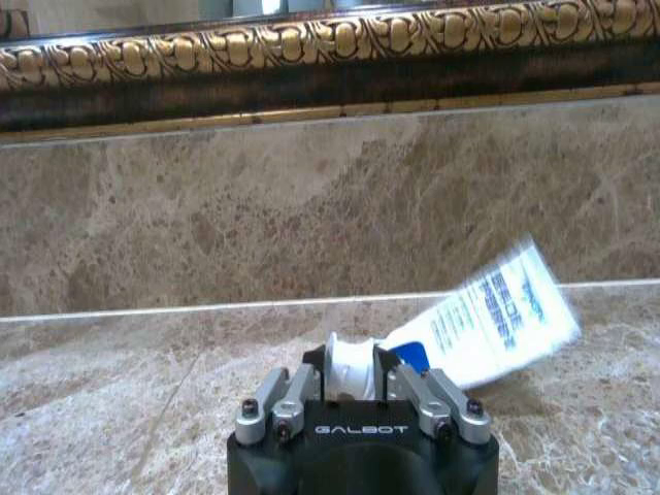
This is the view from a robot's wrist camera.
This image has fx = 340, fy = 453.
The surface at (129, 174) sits 28.6 cm from the camera.
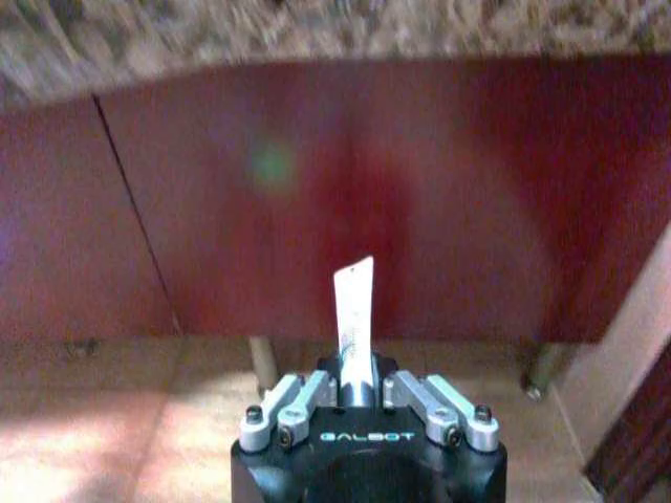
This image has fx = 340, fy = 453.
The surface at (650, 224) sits 47.5 cm from the camera.
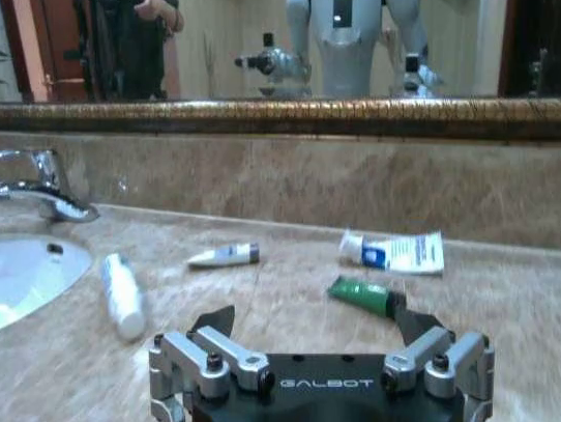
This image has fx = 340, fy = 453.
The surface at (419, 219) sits 61.5 cm from the camera.
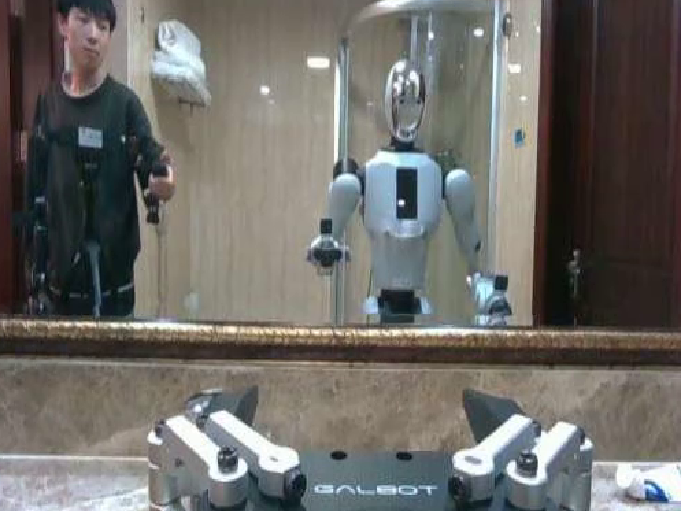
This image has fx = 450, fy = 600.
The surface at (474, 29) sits 237.4 cm from the camera.
